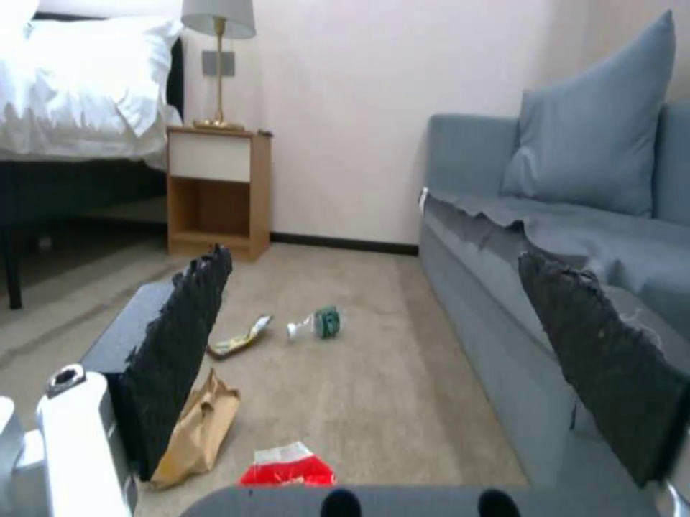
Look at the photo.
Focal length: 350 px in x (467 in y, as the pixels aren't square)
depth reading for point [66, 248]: 161 cm
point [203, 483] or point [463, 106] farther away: point [463, 106]
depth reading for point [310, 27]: 184 cm
